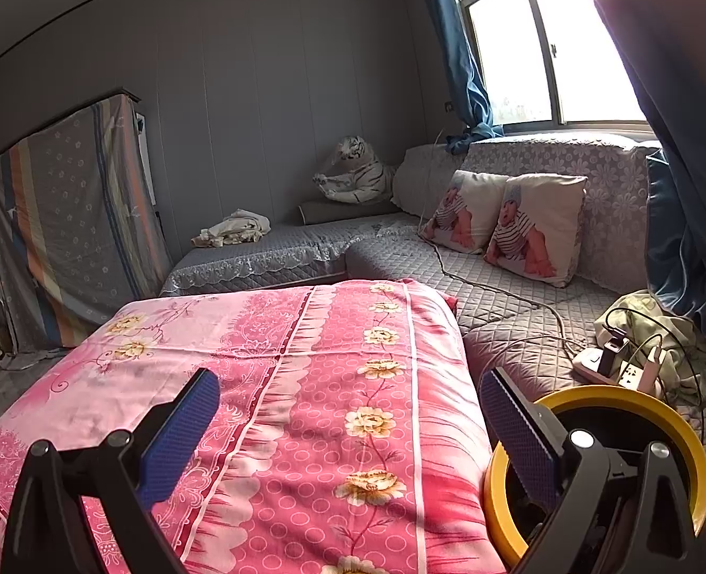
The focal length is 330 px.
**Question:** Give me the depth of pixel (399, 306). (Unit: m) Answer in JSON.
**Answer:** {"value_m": 0.55}

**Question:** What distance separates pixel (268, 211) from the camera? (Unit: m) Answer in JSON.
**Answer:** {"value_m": 2.38}

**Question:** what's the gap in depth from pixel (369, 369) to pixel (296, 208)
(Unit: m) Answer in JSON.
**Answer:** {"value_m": 2.04}

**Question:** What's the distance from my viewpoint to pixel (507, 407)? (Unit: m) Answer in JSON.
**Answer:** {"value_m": 0.09}

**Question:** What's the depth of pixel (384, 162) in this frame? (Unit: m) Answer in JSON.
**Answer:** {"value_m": 2.44}

